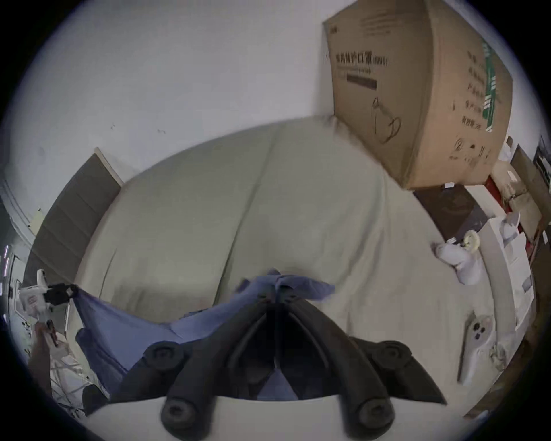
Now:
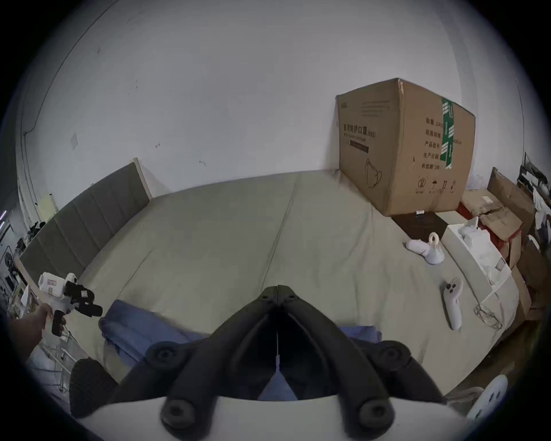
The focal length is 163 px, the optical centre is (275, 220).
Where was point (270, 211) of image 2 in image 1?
[231, 187]
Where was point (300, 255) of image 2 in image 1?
[263, 274]
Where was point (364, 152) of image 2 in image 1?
[369, 89]
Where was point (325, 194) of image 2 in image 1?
[314, 150]
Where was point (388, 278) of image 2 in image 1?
[403, 320]
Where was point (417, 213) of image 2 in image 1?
[446, 186]
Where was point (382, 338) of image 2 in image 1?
hidden
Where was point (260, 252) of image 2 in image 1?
[208, 266]
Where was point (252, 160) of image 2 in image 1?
[219, 115]
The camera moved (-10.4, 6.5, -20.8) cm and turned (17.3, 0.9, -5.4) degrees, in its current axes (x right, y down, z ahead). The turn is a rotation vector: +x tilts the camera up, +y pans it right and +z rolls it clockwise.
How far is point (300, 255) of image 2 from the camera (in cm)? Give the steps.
In image 1: (263, 274)
Lens distortion: small
Without the rotation = (263, 274) rotated by (-17.3, -0.9, 5.4) degrees = (250, 335)
Disparity in y = 335 - 255 = 80 px
Pixels from centre = 335 - 220 = 115 px
Depth = (focal length * move down - pixels from centre * move ahead) / disparity = (163 * 6.5 - 115 * (-20.8)) / 80 = (1059.5 - (-2392)) / 80 = 3451.5 / 80 = 43.1 cm
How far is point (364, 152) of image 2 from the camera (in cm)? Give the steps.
In image 1: (369, 89)
Lens distortion: too large to triangulate
Depth by eye: about 62.8 cm
